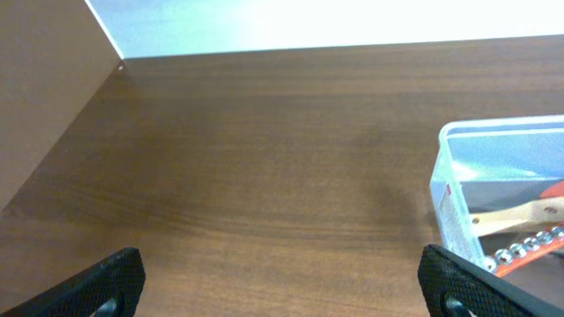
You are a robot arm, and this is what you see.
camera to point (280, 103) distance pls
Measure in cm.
around 51.8 cm
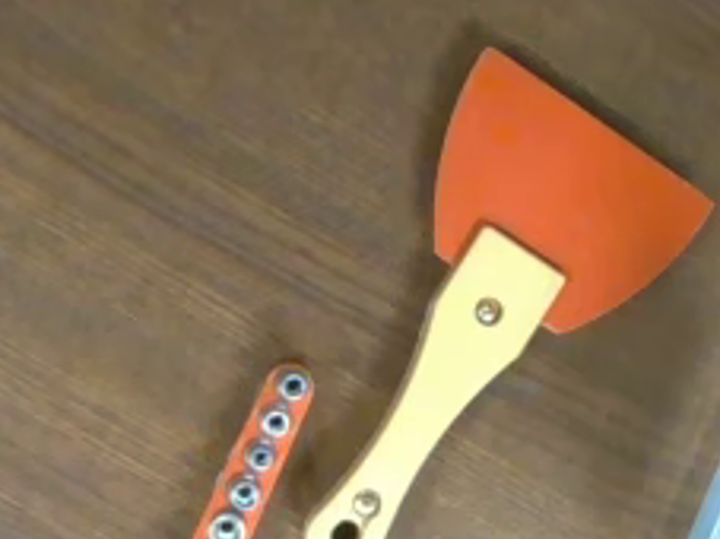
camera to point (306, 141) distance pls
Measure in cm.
around 35.9 cm
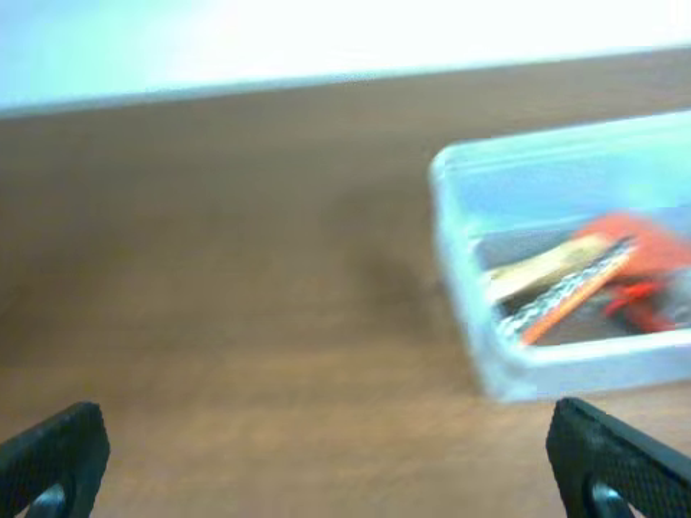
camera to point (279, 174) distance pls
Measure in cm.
around 52.3 cm
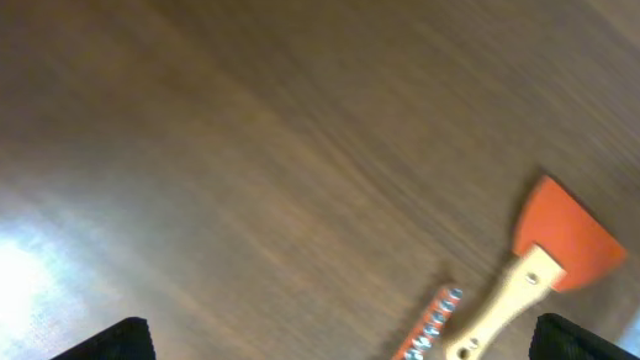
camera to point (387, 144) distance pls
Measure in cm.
around 36.2 cm
